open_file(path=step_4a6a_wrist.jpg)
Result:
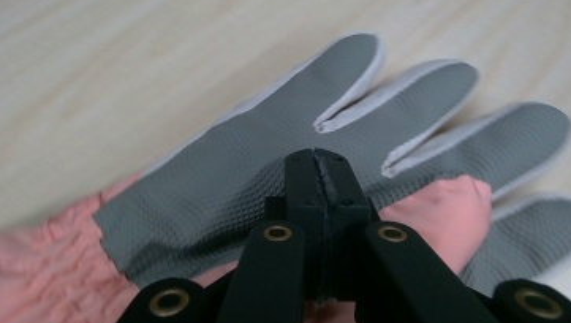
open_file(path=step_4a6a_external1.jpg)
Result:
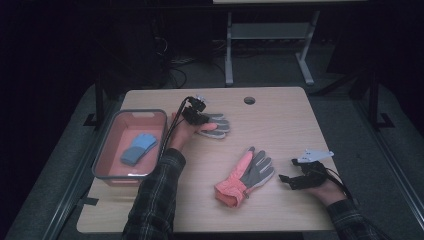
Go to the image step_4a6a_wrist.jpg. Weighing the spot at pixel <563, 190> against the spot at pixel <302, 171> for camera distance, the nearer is the spot at pixel <302, 171>.
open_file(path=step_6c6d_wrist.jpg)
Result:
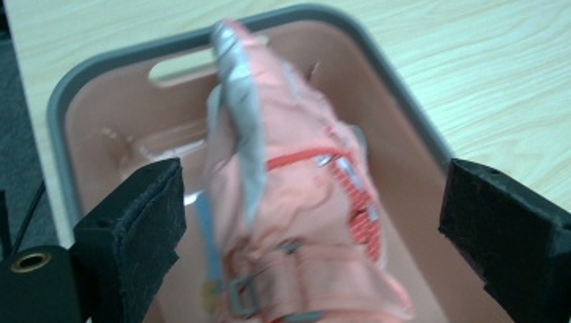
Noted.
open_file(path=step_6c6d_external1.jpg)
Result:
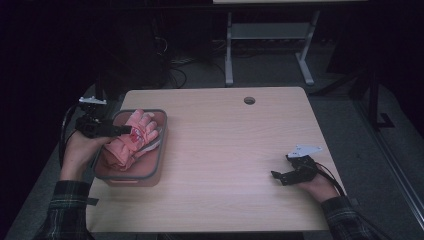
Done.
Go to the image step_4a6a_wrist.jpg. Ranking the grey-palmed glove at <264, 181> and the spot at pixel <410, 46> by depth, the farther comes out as the spot at pixel <410, 46>.
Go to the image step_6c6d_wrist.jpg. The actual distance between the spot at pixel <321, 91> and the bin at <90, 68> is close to 7 inches.
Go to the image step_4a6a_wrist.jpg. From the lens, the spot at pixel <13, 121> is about 6 inches away.
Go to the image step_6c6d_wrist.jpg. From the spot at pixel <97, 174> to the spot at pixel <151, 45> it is 4 inches.
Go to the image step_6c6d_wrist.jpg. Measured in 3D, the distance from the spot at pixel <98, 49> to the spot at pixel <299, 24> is 7 inches.
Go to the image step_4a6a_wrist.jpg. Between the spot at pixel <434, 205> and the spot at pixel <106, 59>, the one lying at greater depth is the spot at pixel <106, 59>.
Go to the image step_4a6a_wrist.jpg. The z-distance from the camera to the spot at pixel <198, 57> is 7 inches.
